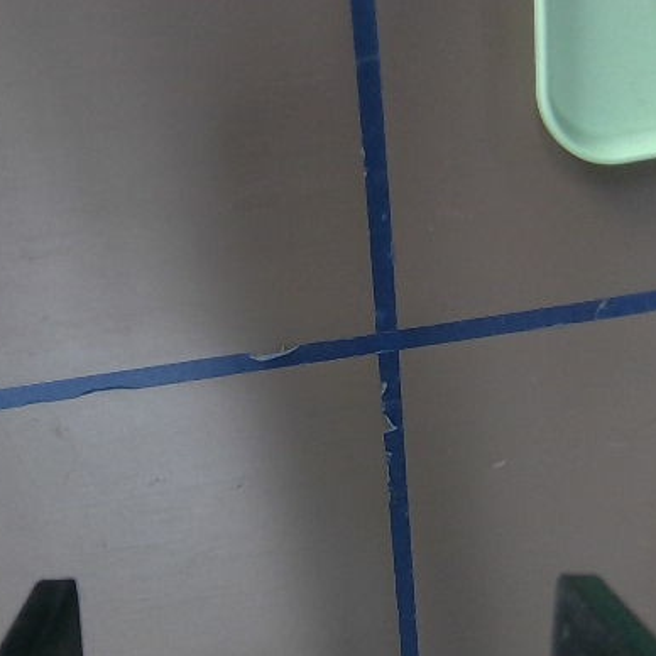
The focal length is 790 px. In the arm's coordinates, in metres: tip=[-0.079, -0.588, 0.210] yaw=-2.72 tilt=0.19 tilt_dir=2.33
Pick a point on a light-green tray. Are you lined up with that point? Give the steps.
Light-green tray: at (653, 82)
Spot straight below the gripper: (262, 308)
Gap right in the picture ≈ 0.165 m
Gap up in the picture ≈ 0.092 m
Picture right, in the arm's axes = (cos(yaw), sin(yaw)) = (cos(-2.72), sin(-2.72)) = (-0.912, -0.409)
Picture up, in the arm's axes = (-sin(yaw), cos(yaw)) = (0.409, -0.912)
Move = gap right × picture right + gap up × picture up = 0.165 × (-0.912, -0.409) + 0.092 × (0.409, -0.912) = (-0.113, -0.151) m
Goal = tip + move = (-0.079, -0.588) + (-0.113, -0.151) = (-0.192, -0.739) m
Distance to move = √((-0.113)² + (-0.151)²) = 0.189 m
Lined up (within 0.02 m)? 0.189 ≥ 0.02, so no
